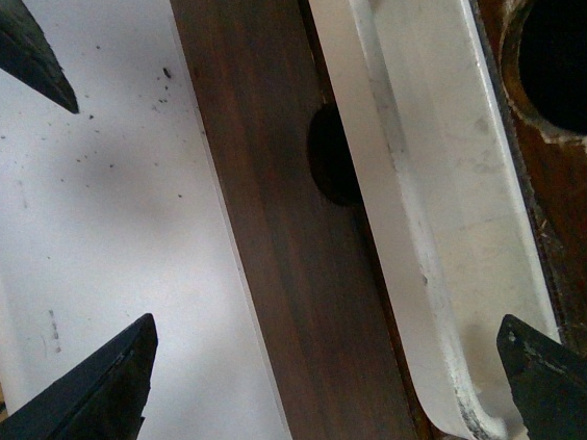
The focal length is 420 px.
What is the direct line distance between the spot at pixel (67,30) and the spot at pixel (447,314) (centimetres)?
Roughly 24.1cm in a straight line.
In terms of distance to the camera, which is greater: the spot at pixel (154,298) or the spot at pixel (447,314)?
Looks like the spot at pixel (154,298).
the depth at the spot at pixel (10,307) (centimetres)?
The camera is 18.8cm from the spot at pixel (10,307).
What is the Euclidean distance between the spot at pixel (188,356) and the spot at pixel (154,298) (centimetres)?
My estimate is 3.8cm.
